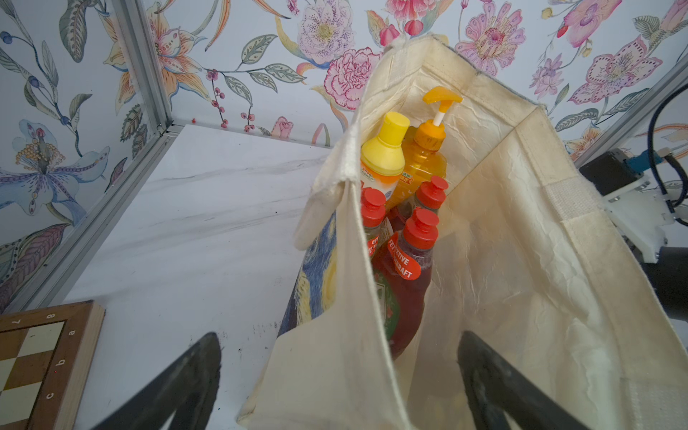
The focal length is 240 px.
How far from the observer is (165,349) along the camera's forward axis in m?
0.279

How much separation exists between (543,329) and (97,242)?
534 millimetres

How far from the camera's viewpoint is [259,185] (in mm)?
486

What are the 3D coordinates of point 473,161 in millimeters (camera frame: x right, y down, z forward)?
(171, -58, 310)

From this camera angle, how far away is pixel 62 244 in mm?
371

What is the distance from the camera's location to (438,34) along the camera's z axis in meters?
0.517

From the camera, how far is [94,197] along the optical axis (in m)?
0.425

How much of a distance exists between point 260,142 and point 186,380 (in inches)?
22.03

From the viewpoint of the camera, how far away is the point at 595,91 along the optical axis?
62.6 cm

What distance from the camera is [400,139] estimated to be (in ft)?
0.851

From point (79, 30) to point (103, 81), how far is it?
0.072 meters

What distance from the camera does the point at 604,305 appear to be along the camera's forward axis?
181mm

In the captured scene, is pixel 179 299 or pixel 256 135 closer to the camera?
pixel 179 299

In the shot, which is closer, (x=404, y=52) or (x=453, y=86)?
(x=404, y=52)

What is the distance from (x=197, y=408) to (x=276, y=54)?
0.576 meters

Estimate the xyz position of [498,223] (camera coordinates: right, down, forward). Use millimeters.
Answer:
(178, 15, 272)

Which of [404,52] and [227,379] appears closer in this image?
[404,52]
